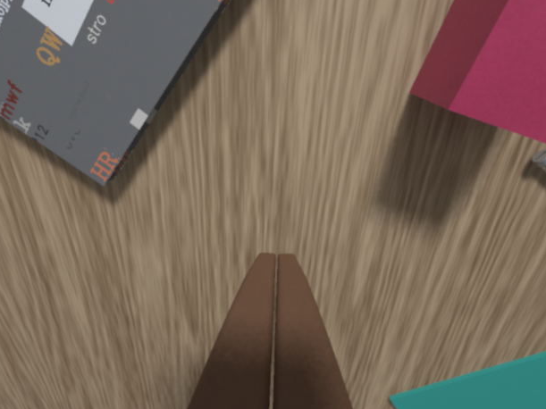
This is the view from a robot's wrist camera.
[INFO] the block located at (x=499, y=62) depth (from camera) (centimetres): 7.2
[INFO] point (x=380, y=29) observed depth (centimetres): 9.7
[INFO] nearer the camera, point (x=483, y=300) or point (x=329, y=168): point (x=329, y=168)
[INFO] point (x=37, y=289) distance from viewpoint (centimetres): 15.7
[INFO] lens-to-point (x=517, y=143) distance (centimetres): 11.0
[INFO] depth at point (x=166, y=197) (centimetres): 12.9
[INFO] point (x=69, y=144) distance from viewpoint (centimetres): 11.1
